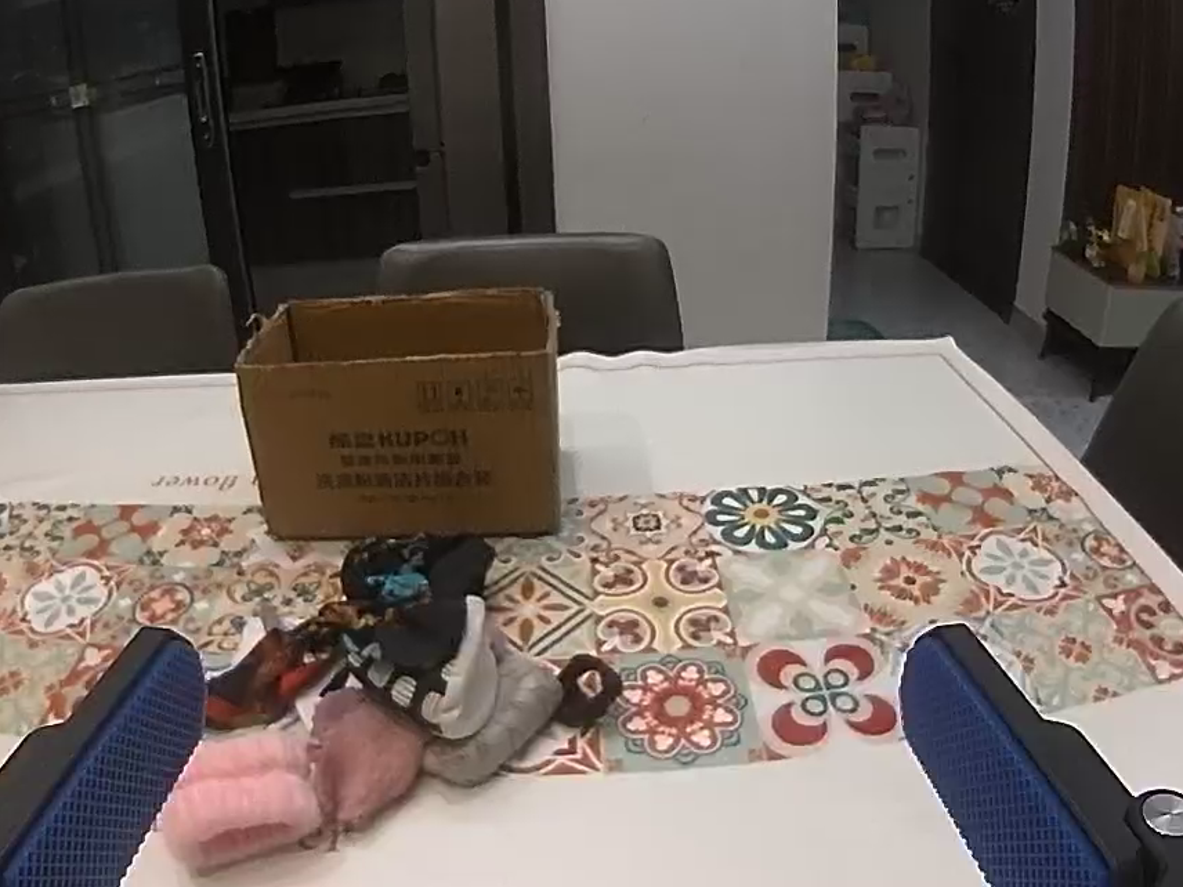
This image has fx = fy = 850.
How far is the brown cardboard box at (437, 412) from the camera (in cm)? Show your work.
True size ≈ 23.0 cm
Opposite edges: (244, 417), (557, 410)
Apparent size = √((557 − 244)² + (417 − 410)²) = 313 px
Distance from the camera = focal length × true size ÷ apparent size = 850 × 23.0 ÷ 313 = 62.5 cm
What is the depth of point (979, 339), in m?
2.80
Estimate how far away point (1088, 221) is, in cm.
239.3
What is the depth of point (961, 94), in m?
3.16
